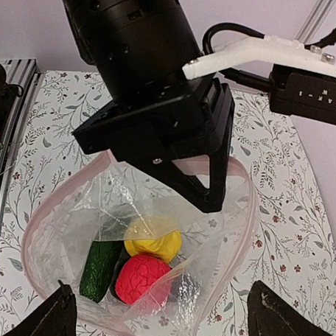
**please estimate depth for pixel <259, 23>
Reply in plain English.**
It's 57.0 centimetres away.

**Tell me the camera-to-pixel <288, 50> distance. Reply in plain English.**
About 9.9 centimetres.

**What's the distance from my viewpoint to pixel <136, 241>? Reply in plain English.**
The depth is 28.7 centimetres.

